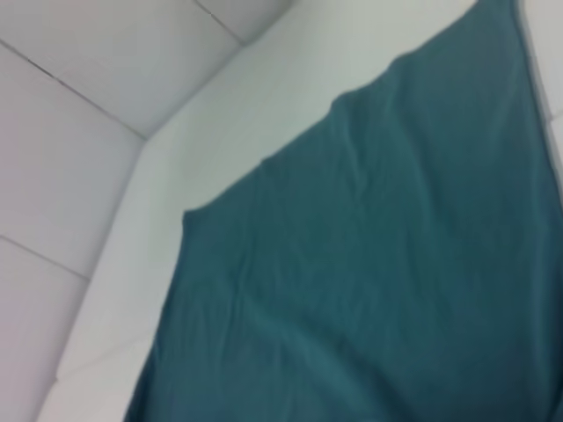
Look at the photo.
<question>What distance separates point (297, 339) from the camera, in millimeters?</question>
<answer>roughly 469 mm</answer>
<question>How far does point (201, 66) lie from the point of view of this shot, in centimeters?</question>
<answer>roughly 110.0 cm</answer>
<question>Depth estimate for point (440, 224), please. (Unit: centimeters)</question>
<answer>roughly 40.6 cm</answer>
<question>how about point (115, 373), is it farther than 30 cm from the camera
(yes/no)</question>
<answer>yes</answer>
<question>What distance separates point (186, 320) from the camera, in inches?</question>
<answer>roughly 25.9 in</answer>
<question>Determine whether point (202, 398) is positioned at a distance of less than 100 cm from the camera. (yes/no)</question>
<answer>yes</answer>
